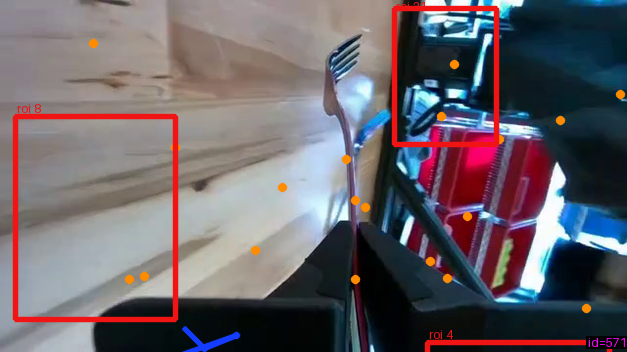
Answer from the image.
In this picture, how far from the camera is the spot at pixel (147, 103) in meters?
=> In camera coordinates, the spot at pixel (147, 103) has a depth of 0.11 metres.
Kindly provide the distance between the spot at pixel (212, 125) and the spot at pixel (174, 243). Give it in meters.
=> In the real scene, the spot at pixel (212, 125) and the spot at pixel (174, 243) are separated by 0.05 metres, point to point.
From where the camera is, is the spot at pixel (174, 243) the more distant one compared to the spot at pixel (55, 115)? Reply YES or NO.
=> YES
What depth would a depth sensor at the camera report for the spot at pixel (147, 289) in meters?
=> The range from the camera to the spot at pixel (147, 289) is 0.13 metres.
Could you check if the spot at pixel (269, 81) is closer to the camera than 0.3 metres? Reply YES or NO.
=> YES
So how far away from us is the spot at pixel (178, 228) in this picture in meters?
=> The range from the camera to the spot at pixel (178, 228) is 0.14 metres.
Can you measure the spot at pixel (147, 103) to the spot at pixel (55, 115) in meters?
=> The spot at pixel (55, 115) lies at a distance from the spot at pixel (147, 103) of about 0.03 metres.
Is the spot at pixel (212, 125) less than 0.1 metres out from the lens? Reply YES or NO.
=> NO
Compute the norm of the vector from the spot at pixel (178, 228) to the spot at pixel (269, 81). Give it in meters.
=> The Euclidean distance from the spot at pixel (178, 228) to the spot at pixel (269, 81) measures 0.09 metres.
